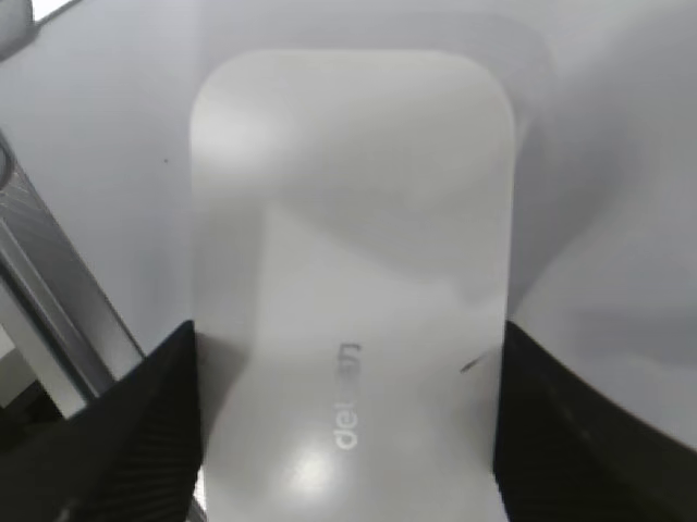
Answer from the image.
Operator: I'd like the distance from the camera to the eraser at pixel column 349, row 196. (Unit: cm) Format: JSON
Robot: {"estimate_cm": 9.7}
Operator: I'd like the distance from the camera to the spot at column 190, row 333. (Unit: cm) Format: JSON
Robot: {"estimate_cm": 10.7}
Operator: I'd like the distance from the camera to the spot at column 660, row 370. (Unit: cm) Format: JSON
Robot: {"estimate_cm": 14.1}
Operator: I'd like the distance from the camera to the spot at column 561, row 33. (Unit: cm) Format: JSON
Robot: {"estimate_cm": 12.2}
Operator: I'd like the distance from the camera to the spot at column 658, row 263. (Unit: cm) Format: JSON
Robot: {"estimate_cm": 13.4}
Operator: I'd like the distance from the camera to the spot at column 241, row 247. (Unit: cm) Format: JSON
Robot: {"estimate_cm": 10.1}
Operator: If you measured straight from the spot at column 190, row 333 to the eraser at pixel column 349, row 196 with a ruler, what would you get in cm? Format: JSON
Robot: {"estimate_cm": 4.3}
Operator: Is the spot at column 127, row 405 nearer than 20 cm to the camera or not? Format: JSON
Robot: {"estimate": true}
